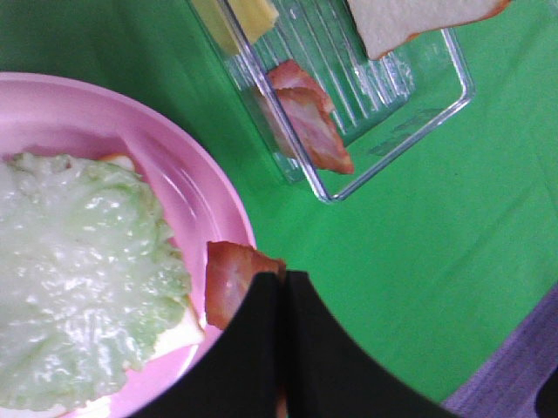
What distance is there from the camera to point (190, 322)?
23.1 cm

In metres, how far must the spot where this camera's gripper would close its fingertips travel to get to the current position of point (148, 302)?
0.12

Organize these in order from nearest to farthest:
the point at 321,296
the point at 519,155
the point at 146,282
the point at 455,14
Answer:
the point at 146,282 < the point at 455,14 < the point at 321,296 < the point at 519,155

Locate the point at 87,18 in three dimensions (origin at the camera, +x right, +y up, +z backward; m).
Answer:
(-0.096, 0.087, -0.220)

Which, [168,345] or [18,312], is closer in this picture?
[18,312]

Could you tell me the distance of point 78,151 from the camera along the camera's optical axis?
207mm

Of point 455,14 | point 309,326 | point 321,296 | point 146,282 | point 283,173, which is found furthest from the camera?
point 321,296

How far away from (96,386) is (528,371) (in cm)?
39.1

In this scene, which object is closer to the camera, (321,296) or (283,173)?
(283,173)

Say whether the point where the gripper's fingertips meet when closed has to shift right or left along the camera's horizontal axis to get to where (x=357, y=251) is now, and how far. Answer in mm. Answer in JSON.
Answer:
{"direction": "right", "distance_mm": 58}

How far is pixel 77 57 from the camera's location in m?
0.22

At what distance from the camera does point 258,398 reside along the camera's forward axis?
6.3 cm

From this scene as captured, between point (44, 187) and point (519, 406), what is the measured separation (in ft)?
1.47

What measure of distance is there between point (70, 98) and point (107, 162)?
32mm

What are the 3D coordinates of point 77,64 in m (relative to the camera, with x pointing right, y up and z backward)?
(-0.101, 0.063, -0.219)

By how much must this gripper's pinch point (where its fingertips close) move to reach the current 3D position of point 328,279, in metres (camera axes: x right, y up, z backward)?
(0.036, -0.030, -0.178)

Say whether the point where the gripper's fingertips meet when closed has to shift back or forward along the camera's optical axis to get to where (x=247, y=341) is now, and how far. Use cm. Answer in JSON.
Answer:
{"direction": "back", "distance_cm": 3.9}

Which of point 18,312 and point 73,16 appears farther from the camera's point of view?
point 73,16

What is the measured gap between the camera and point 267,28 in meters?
0.19

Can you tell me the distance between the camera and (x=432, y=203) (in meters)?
0.34

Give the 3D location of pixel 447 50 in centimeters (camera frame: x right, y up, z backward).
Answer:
(11.0, 9.0, -27.9)

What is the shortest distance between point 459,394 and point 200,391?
1.228 feet

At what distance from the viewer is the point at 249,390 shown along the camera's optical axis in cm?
6.5

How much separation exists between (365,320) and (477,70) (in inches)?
8.66

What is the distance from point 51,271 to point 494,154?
34.3 cm

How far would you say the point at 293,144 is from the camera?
22.7cm

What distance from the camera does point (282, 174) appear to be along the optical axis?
0.28m
